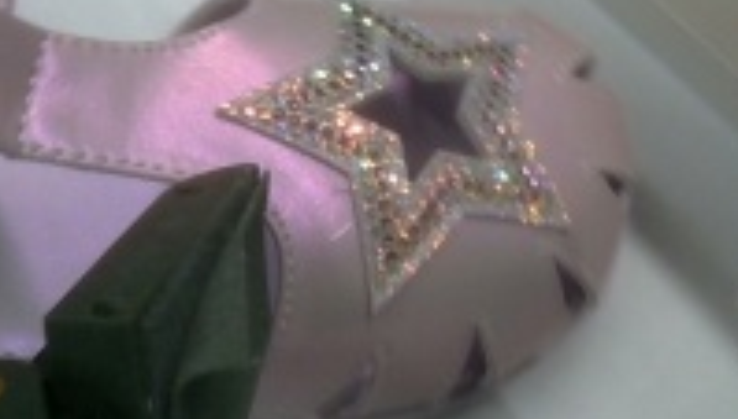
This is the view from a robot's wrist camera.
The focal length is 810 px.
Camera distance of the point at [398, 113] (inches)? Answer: approx. 4.7 inches
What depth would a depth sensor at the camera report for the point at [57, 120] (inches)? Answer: approx. 4.6 inches
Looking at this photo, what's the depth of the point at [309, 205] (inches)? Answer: approx. 4.2 inches
